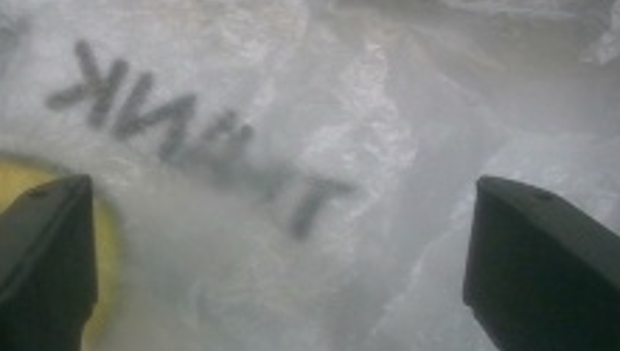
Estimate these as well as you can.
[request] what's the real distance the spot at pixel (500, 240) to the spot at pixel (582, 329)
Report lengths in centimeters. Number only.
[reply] 1.9
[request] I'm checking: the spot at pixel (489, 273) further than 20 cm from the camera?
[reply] Nope
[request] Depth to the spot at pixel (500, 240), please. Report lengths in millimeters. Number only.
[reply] 92
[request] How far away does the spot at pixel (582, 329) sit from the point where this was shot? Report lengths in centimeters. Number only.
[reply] 7.6
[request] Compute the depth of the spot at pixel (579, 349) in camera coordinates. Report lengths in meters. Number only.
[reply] 0.077
